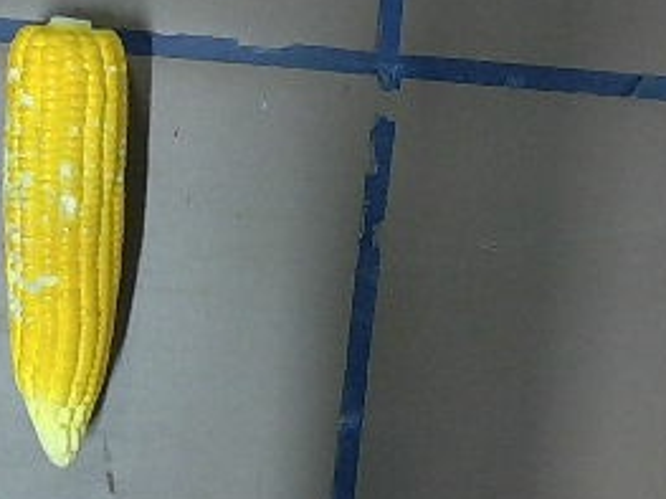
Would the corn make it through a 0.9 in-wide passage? no
